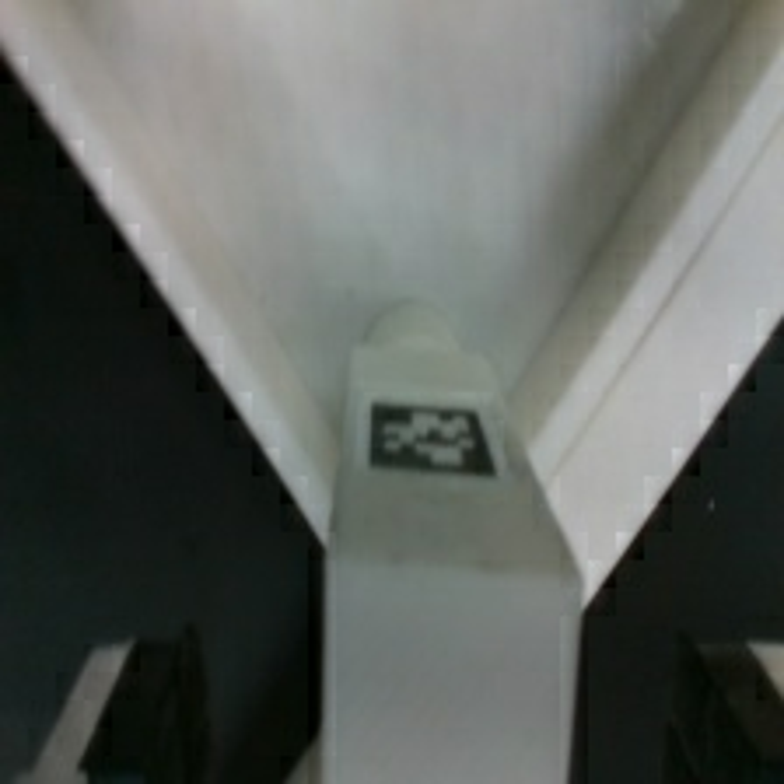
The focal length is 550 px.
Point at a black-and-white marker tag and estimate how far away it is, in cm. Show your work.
Position in the image: (400, 435)
Edges: (374, 435), (485, 443)
Size in the image = √((485 − 374)² + (443 − 435)²) = 111 px
Physical size ≈ 2.0 cm
Distance from the camera = focal length × physical size / size in the image = 550 × 2.0 / 111 = 9.9 cm
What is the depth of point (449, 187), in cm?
15.0
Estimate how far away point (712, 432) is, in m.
0.16
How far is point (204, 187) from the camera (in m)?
0.15
